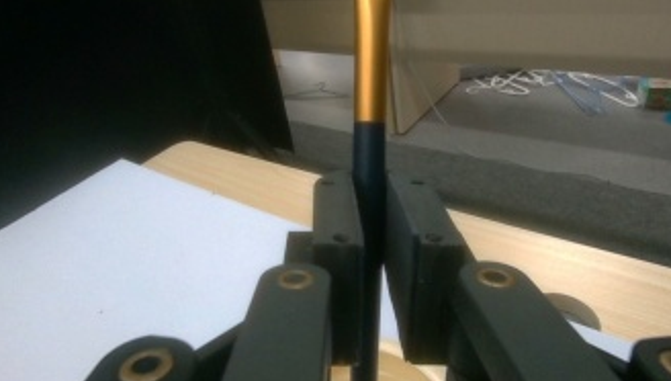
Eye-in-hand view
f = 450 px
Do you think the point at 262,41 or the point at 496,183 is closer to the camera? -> the point at 262,41
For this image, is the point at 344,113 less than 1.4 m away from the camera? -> no
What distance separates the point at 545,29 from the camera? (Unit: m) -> 1.35 m
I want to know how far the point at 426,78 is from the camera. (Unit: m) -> 1.83 m
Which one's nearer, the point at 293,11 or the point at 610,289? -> the point at 610,289
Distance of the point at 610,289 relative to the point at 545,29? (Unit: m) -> 1.24 m
